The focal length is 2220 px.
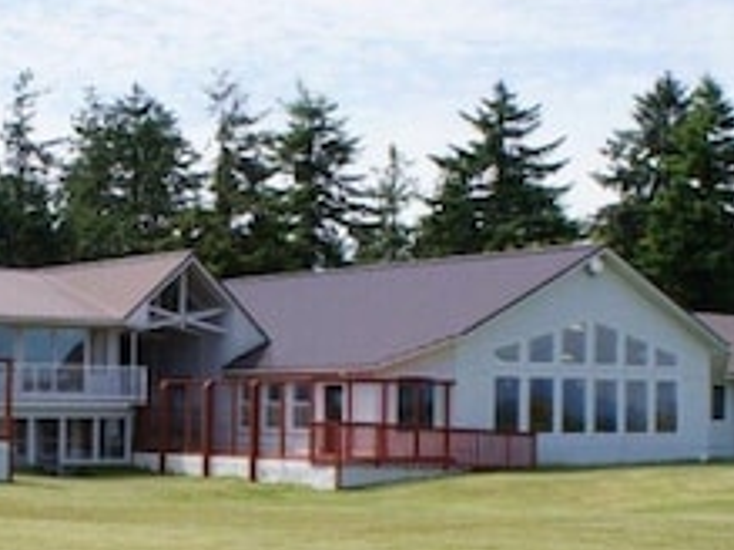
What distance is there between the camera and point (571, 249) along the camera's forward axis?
45216 mm

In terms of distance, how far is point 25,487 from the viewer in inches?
1350

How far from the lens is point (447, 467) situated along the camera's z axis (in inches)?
1604

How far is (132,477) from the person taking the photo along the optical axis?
1663 inches

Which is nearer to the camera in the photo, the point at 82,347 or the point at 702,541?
the point at 702,541

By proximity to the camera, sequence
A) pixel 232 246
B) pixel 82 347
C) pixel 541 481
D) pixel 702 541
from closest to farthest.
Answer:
pixel 702 541, pixel 541 481, pixel 82 347, pixel 232 246

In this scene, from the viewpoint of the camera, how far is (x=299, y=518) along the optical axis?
86.1ft

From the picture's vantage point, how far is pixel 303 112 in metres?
75.9

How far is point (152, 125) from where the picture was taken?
260 feet

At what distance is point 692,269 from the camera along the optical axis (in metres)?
72.4

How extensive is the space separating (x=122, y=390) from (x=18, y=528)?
22902 mm

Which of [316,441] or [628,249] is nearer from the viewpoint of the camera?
[316,441]

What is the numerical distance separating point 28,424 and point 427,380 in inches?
337

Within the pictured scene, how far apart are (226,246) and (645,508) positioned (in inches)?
1604

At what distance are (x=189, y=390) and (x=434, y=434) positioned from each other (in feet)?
22.7

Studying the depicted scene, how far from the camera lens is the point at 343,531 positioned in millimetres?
22805

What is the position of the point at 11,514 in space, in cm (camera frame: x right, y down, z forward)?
(-418, 283, 2589)

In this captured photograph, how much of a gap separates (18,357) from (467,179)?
3350 centimetres

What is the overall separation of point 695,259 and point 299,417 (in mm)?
30443

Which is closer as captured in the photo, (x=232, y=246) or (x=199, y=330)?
(x=199, y=330)

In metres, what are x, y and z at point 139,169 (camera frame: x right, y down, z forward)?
(-8.10, -3.77, 78.79)

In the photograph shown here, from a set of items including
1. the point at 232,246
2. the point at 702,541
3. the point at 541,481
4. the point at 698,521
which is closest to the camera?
the point at 702,541

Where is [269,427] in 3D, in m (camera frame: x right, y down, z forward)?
(-1.94, 3.05, 44.42)
